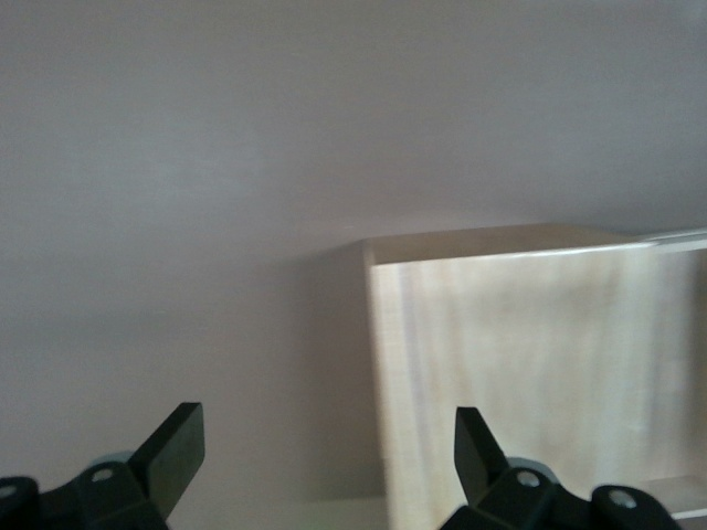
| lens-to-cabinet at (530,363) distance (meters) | 0.408 |
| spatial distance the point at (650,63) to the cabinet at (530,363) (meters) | 0.448 |
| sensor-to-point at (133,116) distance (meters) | 0.567 |
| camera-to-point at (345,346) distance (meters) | 0.627 |
